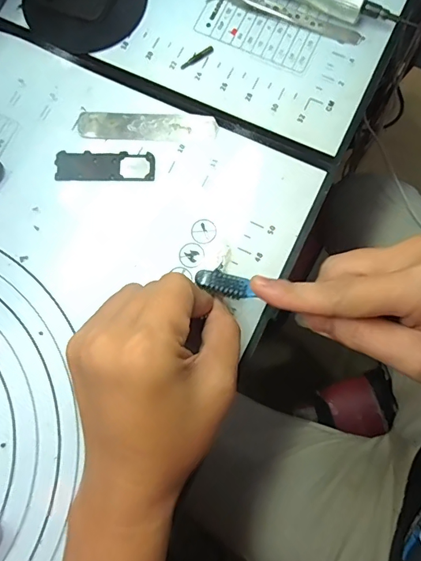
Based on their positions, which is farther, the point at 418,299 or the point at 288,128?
the point at 288,128

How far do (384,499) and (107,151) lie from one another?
0.417 m

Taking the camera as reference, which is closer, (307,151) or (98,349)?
(98,349)

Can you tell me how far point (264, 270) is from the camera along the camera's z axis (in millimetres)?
282

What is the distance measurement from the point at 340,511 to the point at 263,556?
9.9 cm

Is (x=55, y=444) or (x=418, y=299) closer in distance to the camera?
(x=418, y=299)

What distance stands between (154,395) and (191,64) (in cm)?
23.6

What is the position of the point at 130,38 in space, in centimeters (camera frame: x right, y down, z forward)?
(-5.8, -17.7, 32.0)

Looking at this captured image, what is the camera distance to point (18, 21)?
326 mm

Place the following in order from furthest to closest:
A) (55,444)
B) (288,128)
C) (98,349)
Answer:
(288,128), (55,444), (98,349)

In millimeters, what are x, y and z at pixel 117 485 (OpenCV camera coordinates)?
(-44, 97, 208)

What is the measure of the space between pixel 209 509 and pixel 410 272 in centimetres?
40.4

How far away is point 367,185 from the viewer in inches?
23.29

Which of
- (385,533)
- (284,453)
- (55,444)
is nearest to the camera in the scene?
(55,444)

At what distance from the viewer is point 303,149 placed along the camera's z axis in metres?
0.294

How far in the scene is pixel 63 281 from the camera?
291 mm

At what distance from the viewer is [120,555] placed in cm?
20.3

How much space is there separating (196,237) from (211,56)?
0.134 m

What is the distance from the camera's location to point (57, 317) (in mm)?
287

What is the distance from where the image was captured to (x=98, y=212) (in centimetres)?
29.9

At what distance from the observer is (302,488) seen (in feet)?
1.498

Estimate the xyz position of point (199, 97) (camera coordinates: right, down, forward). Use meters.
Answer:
(-0.007, -0.130, 0.308)

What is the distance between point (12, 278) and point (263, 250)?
0.166 metres
